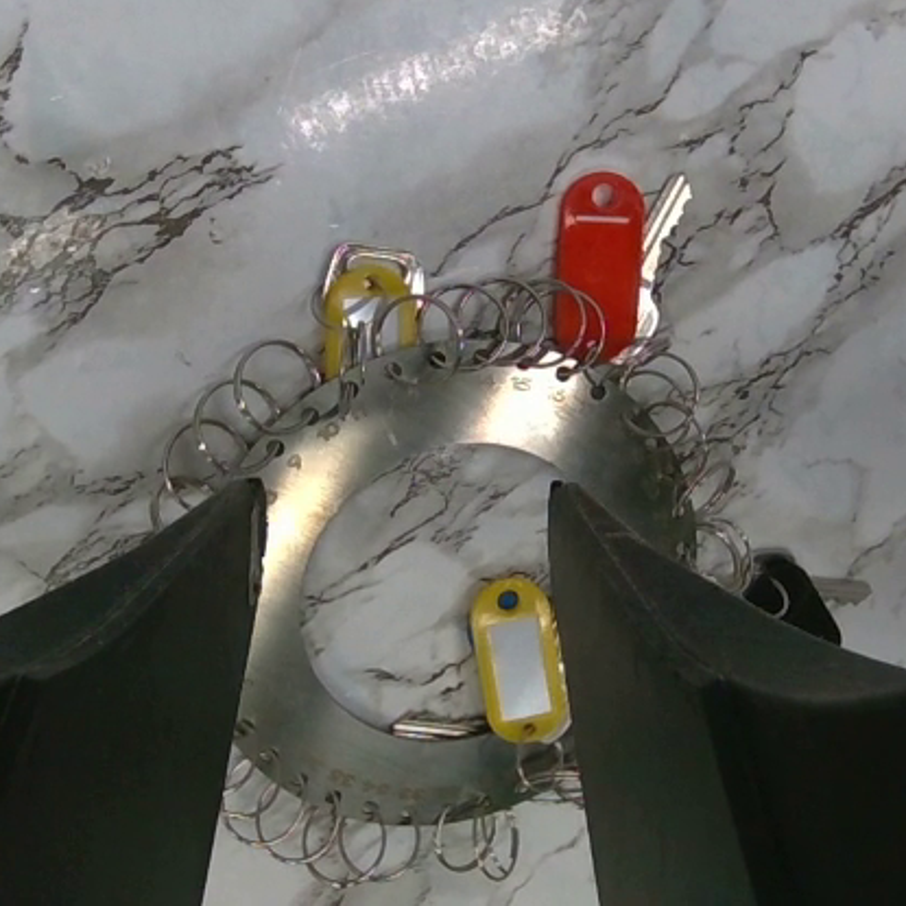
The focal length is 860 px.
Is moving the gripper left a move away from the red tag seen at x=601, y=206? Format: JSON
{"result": true}
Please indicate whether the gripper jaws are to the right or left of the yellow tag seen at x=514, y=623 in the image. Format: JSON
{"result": "left"}
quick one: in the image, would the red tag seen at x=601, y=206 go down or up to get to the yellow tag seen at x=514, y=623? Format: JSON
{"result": "down"}
